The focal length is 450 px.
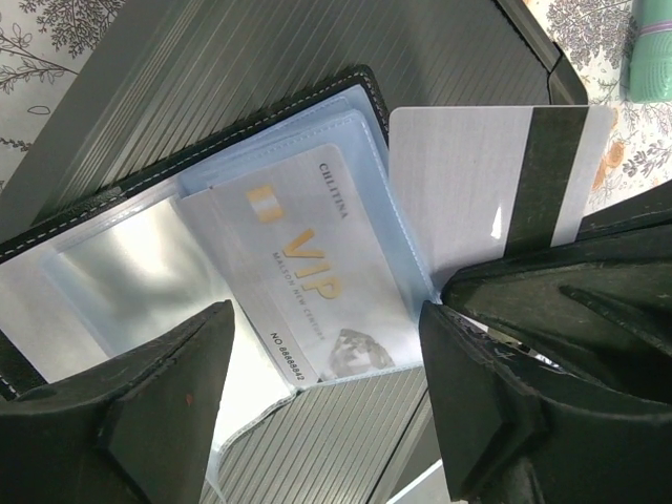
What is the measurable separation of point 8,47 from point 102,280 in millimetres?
137

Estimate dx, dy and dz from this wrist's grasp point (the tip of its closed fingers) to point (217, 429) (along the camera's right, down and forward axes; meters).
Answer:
(-0.041, 0.044, 0.013)

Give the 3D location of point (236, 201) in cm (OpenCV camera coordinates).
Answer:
(-3.1, -1.6, 14.0)

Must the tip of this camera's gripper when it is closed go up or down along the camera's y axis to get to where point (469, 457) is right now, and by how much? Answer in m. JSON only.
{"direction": "down", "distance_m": 0.024}

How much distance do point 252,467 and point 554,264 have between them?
136 millimetres

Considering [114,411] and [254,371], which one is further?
[254,371]

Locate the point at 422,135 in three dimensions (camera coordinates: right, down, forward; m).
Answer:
(0.022, -0.030, 0.116)

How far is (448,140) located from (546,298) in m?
0.059

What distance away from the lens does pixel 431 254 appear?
0.453 feet

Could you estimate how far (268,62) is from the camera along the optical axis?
0.156 meters

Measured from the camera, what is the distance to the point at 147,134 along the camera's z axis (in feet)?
0.465

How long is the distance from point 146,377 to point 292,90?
0.115 m

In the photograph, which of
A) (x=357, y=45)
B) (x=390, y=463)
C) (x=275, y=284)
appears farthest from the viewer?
(x=390, y=463)

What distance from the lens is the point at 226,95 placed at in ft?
0.497

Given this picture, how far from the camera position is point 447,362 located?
4.55 inches

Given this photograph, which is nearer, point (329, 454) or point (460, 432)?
point (460, 432)

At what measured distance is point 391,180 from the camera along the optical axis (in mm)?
123

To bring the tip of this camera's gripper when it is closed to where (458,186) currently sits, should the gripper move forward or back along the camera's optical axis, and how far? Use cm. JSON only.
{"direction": "back", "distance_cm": 2.6}

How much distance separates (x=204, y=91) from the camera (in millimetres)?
148

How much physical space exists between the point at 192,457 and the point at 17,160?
176 mm

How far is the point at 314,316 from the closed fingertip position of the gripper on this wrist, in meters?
0.009

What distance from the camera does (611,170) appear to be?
0.477 metres

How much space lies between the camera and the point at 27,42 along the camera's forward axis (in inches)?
7.83

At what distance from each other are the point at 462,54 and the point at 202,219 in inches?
5.32

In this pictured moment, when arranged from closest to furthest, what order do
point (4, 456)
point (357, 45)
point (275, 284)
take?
point (4, 456) < point (275, 284) < point (357, 45)

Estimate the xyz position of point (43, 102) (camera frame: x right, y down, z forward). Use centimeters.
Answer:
(-13.4, -6.9, 20.6)

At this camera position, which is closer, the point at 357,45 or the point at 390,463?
the point at 357,45
